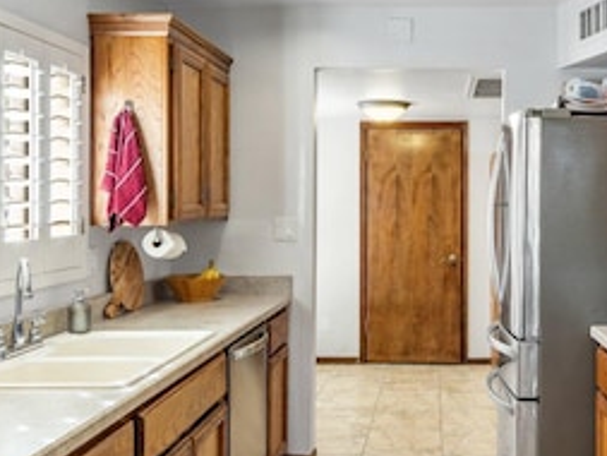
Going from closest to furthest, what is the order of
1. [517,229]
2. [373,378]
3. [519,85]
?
[517,229]
[519,85]
[373,378]

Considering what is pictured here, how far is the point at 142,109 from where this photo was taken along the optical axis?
358cm

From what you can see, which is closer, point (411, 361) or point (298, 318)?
point (298, 318)

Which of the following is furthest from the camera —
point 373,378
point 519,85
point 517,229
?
point 373,378

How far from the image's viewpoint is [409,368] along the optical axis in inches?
277

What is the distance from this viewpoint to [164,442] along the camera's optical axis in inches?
98.9

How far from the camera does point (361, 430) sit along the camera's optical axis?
5.10 meters

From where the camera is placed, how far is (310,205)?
4440 millimetres

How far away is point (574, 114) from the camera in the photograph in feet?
10.4

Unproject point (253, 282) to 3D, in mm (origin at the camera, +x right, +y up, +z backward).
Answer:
(-246, -287, -4467)

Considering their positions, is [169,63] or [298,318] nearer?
[169,63]

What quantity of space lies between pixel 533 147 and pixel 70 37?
1.85 meters

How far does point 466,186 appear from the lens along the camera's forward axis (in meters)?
7.20

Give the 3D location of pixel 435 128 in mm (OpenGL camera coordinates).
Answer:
(1167, 865, -7235)

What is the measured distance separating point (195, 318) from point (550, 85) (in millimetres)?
2153

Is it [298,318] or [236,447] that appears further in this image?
[298,318]

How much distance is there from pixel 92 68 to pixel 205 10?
1092mm

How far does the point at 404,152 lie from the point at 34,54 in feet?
14.8

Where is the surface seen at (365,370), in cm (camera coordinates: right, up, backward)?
(54, -121, -701)

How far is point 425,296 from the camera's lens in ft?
23.8

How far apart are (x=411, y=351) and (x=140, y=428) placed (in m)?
5.16

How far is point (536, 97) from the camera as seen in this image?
14.0ft

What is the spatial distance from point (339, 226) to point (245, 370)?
3.99m
